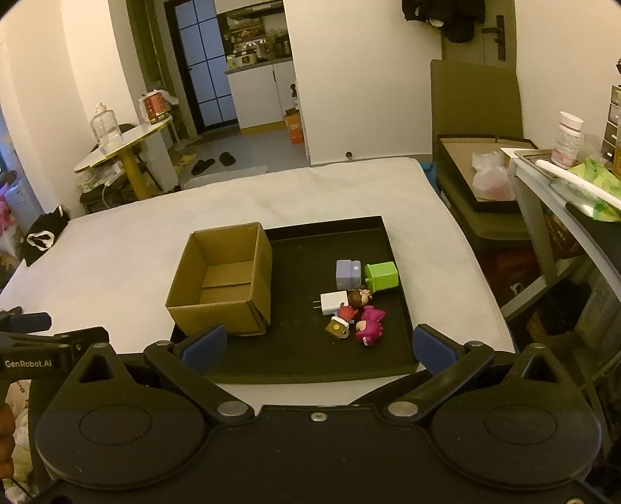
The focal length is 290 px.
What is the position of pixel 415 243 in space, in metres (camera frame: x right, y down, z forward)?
(0.204, -0.027, 0.585)

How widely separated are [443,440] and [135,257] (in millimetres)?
866

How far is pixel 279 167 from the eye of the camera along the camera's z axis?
2.067 m

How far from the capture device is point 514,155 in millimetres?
381

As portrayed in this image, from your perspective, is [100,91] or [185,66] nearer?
[100,91]

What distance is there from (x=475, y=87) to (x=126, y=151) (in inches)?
58.88

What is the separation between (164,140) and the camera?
9.221 ft

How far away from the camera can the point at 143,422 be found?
0.045 metres

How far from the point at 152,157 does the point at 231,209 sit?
4.765ft

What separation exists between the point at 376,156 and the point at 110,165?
5.983 feet

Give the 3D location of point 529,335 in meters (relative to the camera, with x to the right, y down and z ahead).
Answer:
(0.625, 0.235, 0.667)

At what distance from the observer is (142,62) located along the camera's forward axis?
2.283 m

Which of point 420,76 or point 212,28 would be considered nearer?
point 420,76

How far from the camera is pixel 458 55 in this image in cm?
113.9

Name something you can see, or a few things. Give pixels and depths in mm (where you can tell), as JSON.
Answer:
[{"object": "cluttered white shelf", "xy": [563, 178]}, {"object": "green block", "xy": [382, 276], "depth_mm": 478}, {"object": "black tray", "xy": [311, 361], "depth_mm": 427}, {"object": "magenta toy", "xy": [370, 324], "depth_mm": 433}, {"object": "plastic bag", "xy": [491, 182], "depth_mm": 644}, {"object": "white charger plug", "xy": [334, 303], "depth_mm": 483}]

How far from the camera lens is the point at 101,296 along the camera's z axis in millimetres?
608

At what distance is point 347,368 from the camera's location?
0.410 m

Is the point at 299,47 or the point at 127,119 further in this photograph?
the point at 127,119
